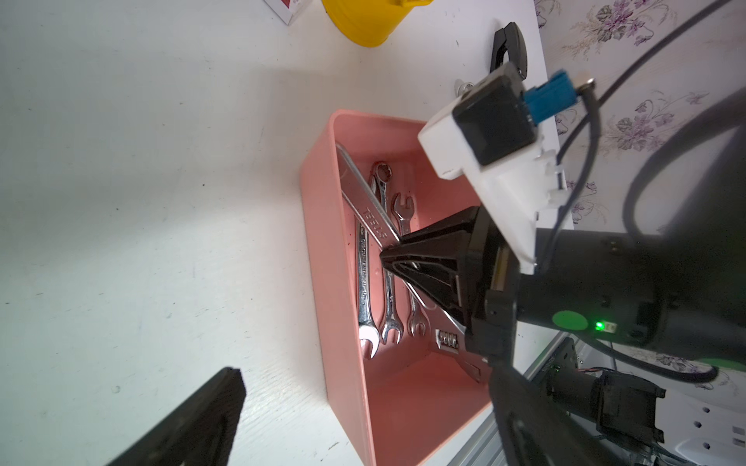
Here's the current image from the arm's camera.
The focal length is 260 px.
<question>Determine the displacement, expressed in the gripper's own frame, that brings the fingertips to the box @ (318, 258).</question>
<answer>0.042 m to the left, 0.027 m down and 0.117 m forward.</answer>
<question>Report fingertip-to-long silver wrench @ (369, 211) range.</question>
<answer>~0.134 m.</answer>
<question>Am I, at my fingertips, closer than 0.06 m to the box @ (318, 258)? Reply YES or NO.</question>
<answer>NO.</answer>
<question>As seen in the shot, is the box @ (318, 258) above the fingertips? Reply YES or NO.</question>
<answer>YES.</answer>
